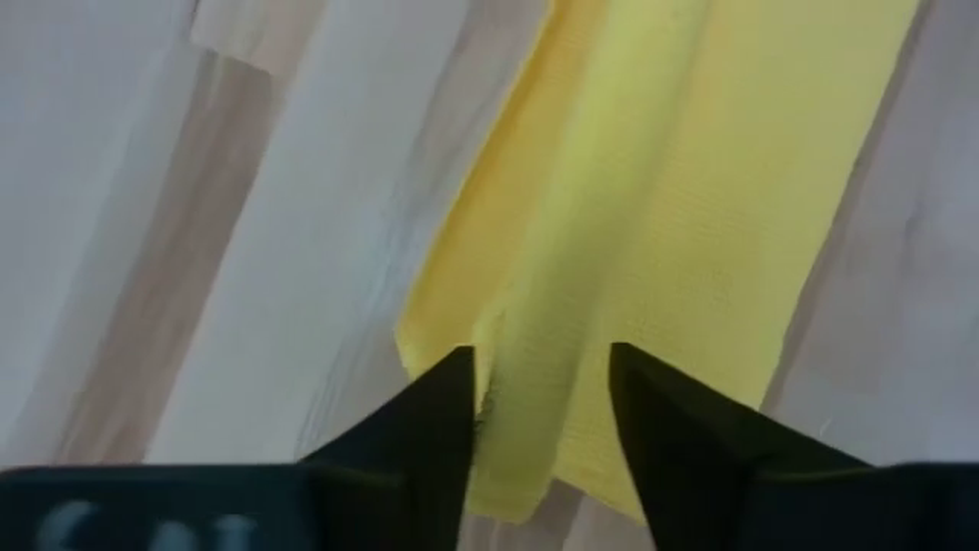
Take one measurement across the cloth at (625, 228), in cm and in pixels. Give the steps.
Actual span ≈ 10.2 cm
Opposite edges: (473, 168), (798, 296)
Span in the image = √((798 - 473)² + (296 - 168)²) = 349 px
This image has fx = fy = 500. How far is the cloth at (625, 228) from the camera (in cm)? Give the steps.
Distance from the camera = focal length · actual span / span in the image = 500 · 10.2 / 349 = 14.6 cm
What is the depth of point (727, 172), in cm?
13.9
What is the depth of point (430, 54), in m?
0.152
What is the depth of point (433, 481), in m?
0.066
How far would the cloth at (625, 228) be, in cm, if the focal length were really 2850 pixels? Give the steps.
Distance from the camera = focal length · actual span / span in the image = 2850 · 10.2 / 349 = 83.3 cm
